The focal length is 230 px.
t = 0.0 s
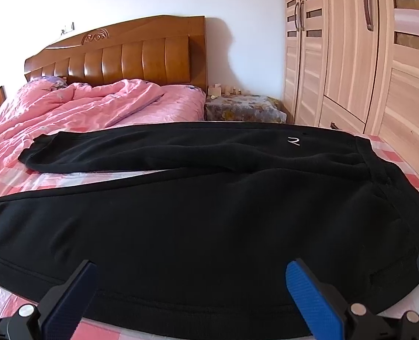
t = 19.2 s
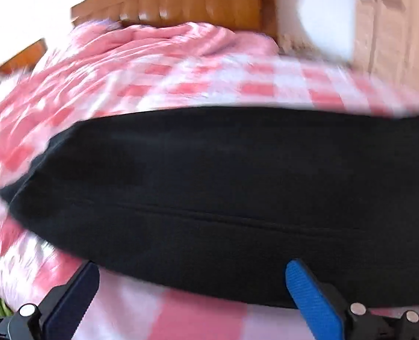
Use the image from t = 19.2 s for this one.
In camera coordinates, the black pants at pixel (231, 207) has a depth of 0.172 m.
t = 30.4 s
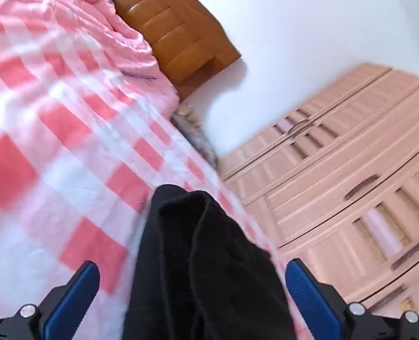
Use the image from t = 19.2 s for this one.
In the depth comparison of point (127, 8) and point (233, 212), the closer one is point (233, 212).
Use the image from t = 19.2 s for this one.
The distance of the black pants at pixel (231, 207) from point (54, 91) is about 0.663 m.
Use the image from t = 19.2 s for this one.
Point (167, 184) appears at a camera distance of 0.193 m.
